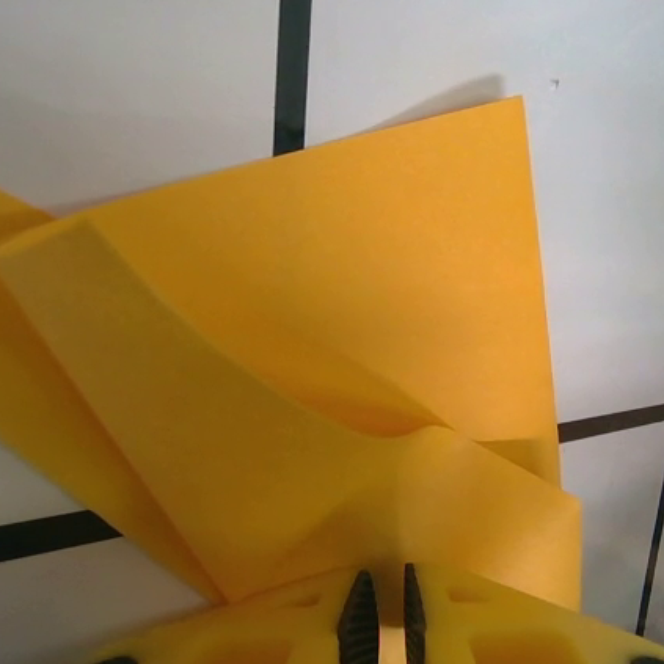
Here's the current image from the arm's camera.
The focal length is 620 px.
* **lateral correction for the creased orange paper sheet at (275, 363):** left
